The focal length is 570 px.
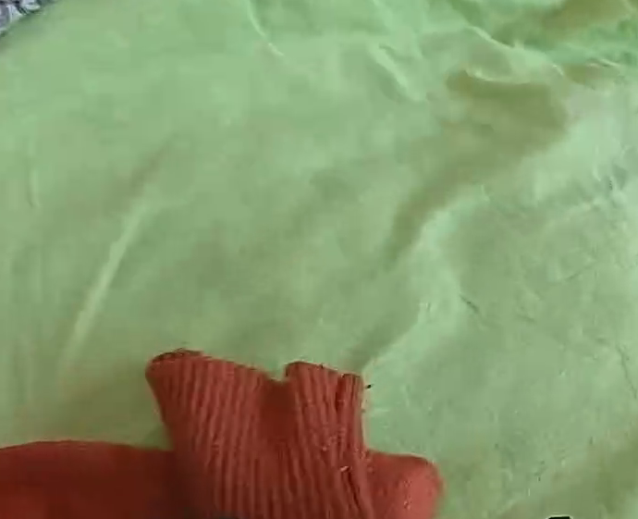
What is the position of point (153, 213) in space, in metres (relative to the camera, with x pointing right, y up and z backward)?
(-0.059, 0.018, -0.199)

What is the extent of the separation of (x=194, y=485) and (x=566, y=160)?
0.151 m

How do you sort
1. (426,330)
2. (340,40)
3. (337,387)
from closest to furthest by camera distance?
(337,387) → (426,330) → (340,40)

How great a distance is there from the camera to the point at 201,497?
11.3 centimetres

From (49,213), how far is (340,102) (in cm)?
12.2

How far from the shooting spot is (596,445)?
12.7cm

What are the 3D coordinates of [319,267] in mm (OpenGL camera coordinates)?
(0, -2, -170)

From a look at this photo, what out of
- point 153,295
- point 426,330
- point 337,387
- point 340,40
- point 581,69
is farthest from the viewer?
point 340,40

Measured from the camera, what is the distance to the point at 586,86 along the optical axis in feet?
0.648

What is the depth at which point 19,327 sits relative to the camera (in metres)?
0.187

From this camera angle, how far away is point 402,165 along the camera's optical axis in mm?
187

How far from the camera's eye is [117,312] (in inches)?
7.02

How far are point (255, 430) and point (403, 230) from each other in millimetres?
80

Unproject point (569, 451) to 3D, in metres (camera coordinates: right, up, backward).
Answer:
(0.063, -0.047, -0.127)

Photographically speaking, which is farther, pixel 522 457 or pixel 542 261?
pixel 542 261

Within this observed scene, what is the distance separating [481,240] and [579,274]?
0.031 metres

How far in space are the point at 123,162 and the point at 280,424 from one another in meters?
0.143

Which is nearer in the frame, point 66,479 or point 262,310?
point 66,479

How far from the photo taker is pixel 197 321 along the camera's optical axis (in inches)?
6.66

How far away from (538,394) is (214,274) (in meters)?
0.103

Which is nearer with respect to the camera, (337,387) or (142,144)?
(337,387)

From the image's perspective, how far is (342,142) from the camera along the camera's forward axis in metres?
0.199

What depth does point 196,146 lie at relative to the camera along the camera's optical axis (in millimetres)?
213
